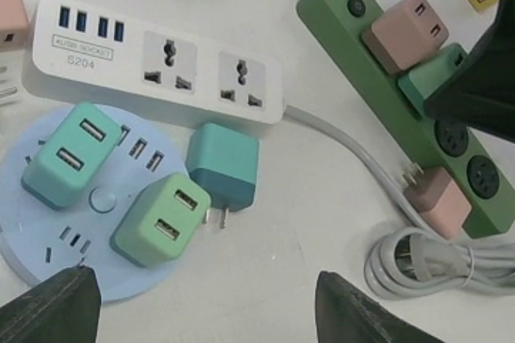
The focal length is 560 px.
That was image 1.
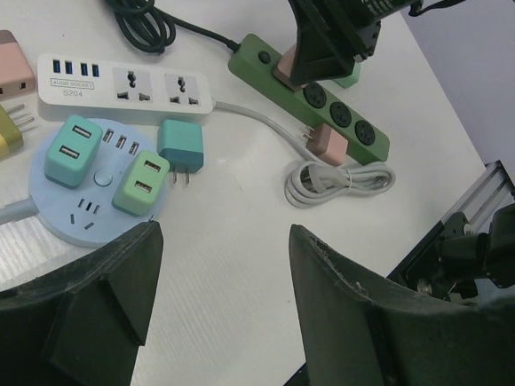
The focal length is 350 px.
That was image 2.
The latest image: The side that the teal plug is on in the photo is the left.
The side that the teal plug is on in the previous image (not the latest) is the left.
